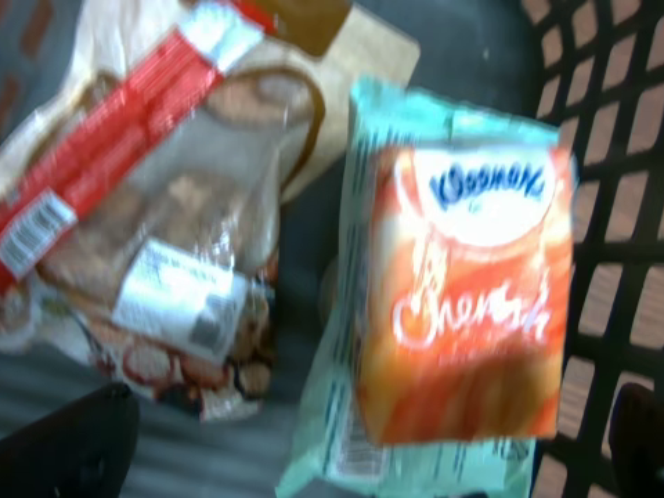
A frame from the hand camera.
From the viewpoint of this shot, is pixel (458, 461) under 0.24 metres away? Yep.
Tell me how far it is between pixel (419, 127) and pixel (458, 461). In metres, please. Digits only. 0.102
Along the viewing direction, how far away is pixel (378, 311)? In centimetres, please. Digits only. 10.8
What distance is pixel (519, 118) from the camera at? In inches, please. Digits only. 9.8
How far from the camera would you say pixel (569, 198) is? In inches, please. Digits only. 4.3
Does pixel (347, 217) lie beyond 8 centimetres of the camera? Yep.
